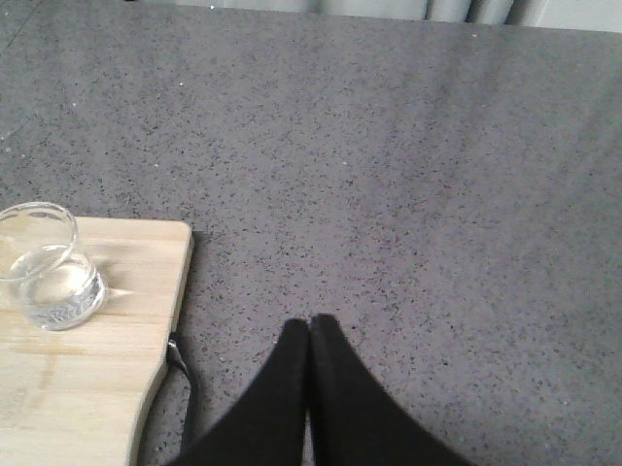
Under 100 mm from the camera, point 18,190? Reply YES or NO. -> NO.
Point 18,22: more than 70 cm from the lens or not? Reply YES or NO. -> NO.
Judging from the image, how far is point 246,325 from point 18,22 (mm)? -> 428 mm.
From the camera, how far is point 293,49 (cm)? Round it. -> 50 cm.
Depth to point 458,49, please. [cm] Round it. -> 52 cm.
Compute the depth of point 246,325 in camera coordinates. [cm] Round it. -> 30 cm.
